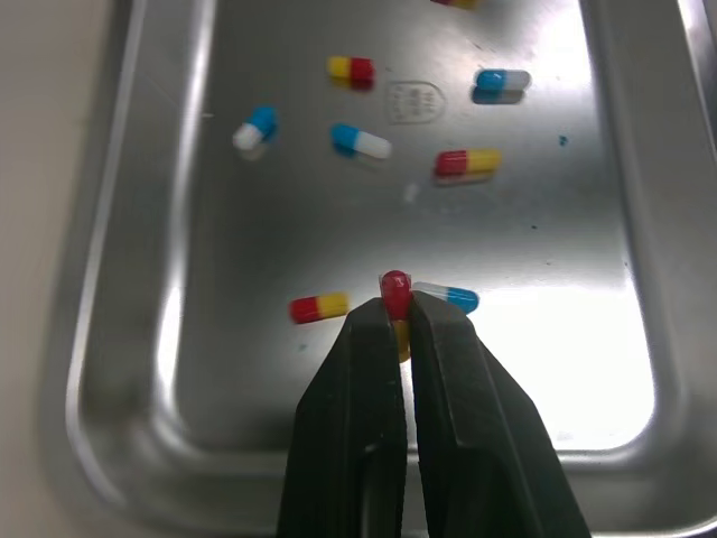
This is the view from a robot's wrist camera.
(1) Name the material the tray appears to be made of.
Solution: Shiny metal, likely stainless steel
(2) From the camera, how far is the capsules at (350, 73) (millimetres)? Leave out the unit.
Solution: 171
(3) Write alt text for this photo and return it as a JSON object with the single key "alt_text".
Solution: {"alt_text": "A dark gripper holds a red and yellow capsule above a shiny metal tray scattered with other two-coloured capsules."}
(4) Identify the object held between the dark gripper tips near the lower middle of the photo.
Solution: It is a red and yellow capsule.
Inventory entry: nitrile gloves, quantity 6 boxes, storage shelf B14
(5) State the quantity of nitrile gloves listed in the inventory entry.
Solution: The entry lists 6 boxes of nitrile gloves.
